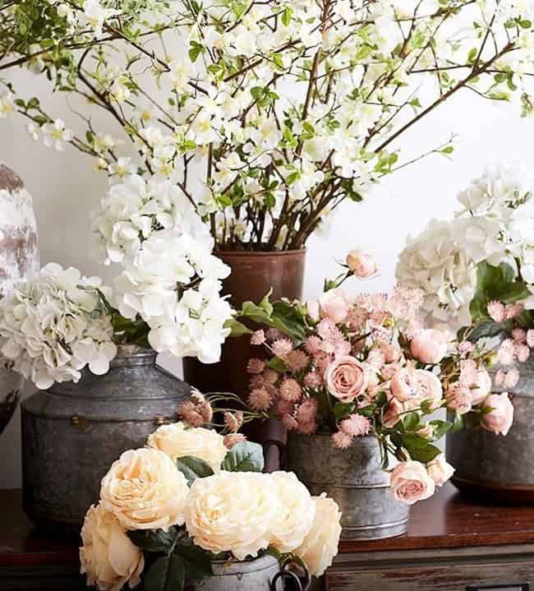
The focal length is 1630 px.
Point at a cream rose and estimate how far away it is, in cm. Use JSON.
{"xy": [232, 512], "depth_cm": 190.1}
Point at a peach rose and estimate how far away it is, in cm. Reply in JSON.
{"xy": [145, 491], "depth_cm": 193.8}
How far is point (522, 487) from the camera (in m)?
2.325
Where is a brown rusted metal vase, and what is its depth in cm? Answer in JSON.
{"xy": [241, 348], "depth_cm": 242.4}
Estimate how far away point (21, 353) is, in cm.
216.7
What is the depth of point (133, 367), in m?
2.209
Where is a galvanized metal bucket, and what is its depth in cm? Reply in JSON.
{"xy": [89, 433], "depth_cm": 216.6}
